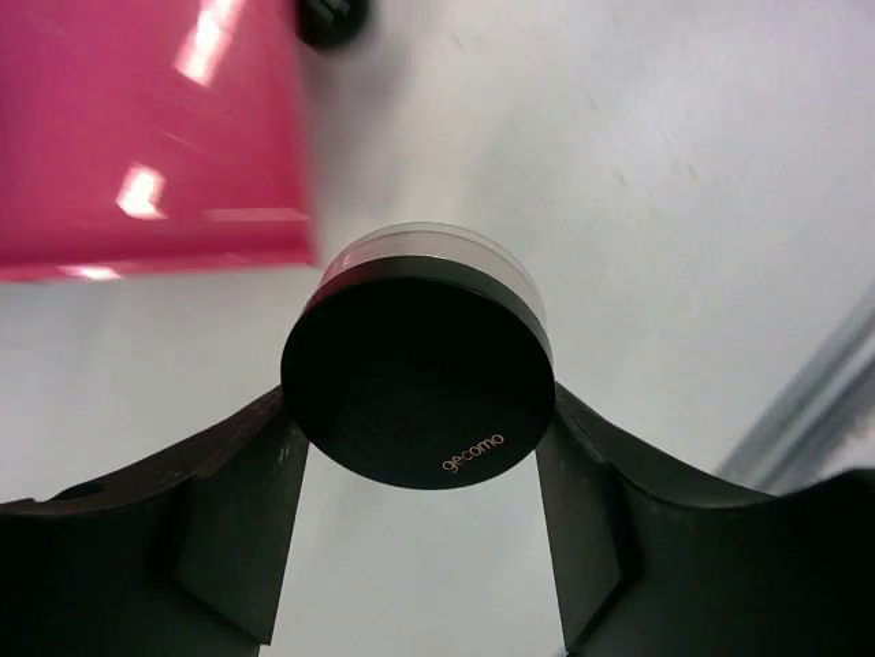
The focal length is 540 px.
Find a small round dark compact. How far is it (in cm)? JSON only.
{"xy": [417, 366], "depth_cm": 11.5}
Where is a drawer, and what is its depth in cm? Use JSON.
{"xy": [137, 137], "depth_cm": 27.3}
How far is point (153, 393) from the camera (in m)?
0.323
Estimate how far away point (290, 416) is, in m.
0.127
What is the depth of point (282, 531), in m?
0.122
